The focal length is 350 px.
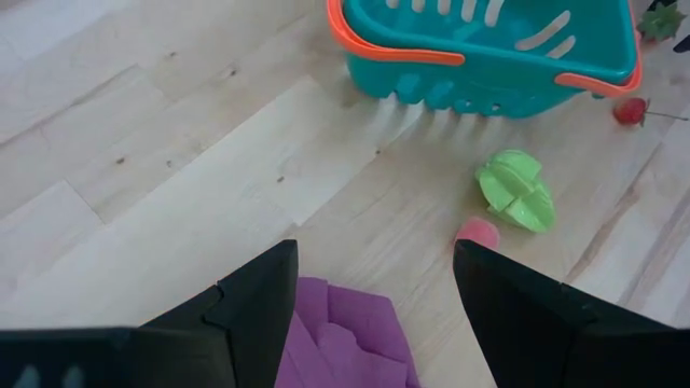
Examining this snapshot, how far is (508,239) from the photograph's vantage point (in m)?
0.296

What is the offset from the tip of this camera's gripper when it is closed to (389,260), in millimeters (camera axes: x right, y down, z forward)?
(23, 30, 164)

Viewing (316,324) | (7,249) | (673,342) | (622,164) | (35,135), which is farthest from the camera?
(622,164)

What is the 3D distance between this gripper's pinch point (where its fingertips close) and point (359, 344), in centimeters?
14.9

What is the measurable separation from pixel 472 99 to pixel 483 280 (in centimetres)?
22.0

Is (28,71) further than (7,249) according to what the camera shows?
Yes

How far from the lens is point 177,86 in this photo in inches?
11.02

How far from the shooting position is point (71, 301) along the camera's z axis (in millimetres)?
228

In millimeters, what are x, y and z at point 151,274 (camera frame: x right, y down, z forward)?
(-137, 54, 241)

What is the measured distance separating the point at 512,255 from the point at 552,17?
0.741 feet

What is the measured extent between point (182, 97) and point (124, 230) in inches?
4.39

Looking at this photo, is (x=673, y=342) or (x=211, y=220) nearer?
(x=673, y=342)

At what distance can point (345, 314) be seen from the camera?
239 millimetres

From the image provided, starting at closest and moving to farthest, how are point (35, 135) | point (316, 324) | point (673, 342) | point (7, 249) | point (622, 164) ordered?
1. point (673, 342)
2. point (316, 324)
3. point (7, 249)
4. point (35, 135)
5. point (622, 164)

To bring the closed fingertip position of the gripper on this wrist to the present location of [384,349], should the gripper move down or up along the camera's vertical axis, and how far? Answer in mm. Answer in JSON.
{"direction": "down", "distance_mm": 85}

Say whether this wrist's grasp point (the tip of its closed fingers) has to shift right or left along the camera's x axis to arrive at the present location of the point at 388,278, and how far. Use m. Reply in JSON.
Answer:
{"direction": "right", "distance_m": 0.021}

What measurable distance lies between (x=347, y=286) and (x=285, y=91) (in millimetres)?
169

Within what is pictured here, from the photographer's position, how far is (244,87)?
0.290 meters

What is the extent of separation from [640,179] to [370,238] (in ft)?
0.923

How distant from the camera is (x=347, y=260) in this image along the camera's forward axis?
0.877 ft

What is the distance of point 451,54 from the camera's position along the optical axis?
21.3cm

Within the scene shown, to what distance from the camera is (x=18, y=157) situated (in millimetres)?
245

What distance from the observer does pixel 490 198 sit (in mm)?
274

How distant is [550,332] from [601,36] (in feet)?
1.030

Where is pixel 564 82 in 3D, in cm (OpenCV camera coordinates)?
(14.6, -7.8, 23.3)

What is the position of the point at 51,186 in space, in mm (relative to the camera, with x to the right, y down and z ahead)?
(-210, -7, 244)

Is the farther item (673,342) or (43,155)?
(43,155)
